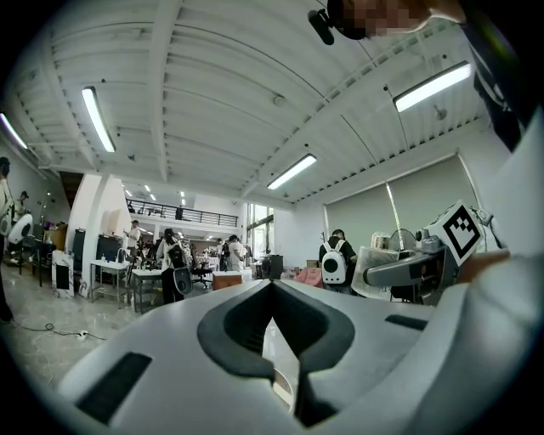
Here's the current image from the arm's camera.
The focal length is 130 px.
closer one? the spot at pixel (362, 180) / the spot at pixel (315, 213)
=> The spot at pixel (362, 180)
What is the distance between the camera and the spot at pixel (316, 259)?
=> Around 11.7 feet
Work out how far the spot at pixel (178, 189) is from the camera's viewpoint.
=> Around 8.9 feet
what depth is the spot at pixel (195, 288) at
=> Around 8.9 feet
